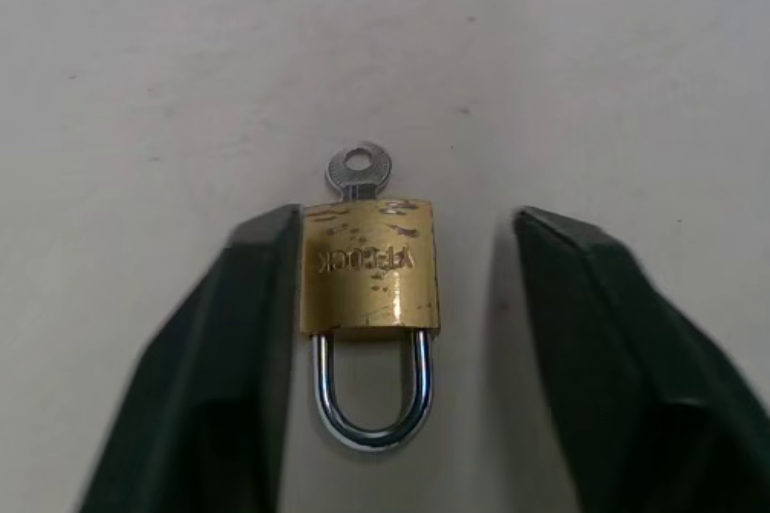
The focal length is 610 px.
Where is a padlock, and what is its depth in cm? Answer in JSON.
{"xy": [366, 256], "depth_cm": 9.8}
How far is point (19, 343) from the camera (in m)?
0.11
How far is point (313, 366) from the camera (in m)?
0.10
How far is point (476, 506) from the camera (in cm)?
8.9
